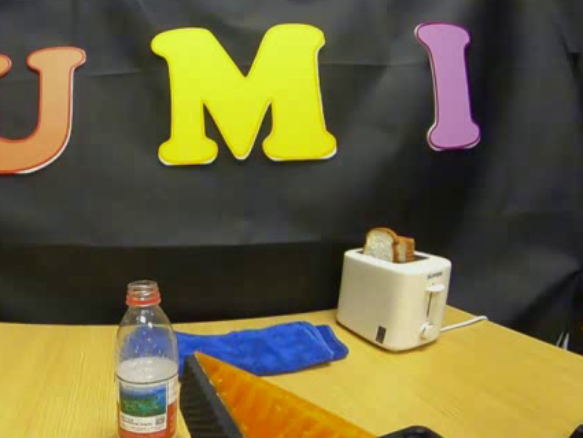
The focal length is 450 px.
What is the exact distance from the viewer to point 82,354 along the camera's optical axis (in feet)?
1.93

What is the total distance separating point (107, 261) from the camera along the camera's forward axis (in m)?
0.72

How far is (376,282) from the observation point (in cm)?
72.2

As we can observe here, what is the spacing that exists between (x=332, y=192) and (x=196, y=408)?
2.365 ft

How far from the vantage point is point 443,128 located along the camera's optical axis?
84.4 cm

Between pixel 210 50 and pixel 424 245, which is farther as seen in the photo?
pixel 424 245

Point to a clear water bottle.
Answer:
[147, 376]

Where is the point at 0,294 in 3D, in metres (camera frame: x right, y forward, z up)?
(-0.528, 0.670, -0.178)

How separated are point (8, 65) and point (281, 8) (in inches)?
22.79

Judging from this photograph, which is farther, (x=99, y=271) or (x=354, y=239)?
(x=354, y=239)

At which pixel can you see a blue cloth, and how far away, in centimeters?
(264, 348), 64.4 centimeters

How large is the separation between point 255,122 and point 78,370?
1.848ft

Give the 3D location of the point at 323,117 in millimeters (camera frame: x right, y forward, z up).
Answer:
(70, 822, 213)

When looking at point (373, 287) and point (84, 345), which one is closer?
point (84, 345)

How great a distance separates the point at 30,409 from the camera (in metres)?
0.41

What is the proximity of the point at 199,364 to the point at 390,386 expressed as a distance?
514mm

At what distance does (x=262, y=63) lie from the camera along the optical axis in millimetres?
790

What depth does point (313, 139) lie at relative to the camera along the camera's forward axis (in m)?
0.82

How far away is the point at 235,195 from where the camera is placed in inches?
30.71

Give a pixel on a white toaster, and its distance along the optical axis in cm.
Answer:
(393, 297), 68.0 cm
